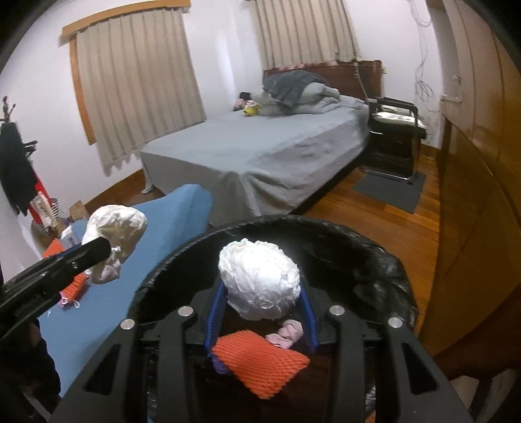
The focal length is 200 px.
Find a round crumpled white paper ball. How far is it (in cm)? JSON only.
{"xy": [260, 279], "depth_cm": 9.9}
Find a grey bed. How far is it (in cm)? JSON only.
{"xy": [260, 152], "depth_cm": 80.9}
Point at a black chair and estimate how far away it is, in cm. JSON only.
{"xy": [394, 129], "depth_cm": 110.2}
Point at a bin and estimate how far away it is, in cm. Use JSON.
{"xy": [374, 260], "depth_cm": 21.2}
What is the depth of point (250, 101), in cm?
270.9
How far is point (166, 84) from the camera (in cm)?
195.6
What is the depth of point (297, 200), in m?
1.017
